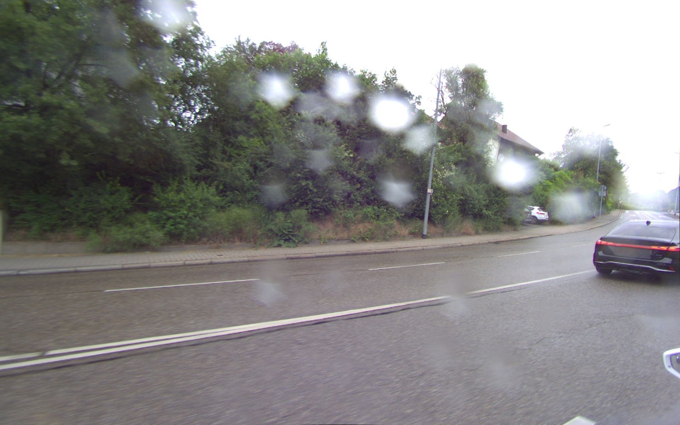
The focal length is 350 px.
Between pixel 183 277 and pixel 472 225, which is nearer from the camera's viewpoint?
pixel 183 277

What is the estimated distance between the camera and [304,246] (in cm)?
1304

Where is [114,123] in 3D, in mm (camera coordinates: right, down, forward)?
(-6554, -2533, 10040)

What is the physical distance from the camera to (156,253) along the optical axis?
10.7 meters

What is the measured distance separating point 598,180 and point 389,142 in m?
36.6

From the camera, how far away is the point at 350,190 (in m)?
17.2

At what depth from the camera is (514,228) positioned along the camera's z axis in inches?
903

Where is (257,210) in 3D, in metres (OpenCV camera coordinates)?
(-3.34, -0.18, 13.66)

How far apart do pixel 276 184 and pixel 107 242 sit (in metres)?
6.02

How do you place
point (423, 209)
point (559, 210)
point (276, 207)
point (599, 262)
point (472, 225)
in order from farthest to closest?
point (559, 210) > point (472, 225) > point (423, 209) > point (276, 207) > point (599, 262)

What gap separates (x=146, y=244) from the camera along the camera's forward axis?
11.6m

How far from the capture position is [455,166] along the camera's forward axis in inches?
840

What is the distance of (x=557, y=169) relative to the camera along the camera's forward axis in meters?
37.0

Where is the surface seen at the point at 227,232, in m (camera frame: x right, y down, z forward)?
(-4.17, 0.61, 12.68)

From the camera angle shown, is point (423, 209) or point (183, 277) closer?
point (183, 277)

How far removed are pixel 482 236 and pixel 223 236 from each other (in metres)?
12.9

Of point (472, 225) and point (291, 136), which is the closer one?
point (291, 136)

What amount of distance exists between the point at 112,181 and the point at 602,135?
4810 centimetres

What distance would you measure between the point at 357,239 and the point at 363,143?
9.57 m

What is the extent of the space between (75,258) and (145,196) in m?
3.81

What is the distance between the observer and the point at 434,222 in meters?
18.9

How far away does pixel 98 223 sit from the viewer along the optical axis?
11.3 m

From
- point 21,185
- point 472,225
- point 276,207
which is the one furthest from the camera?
point 472,225
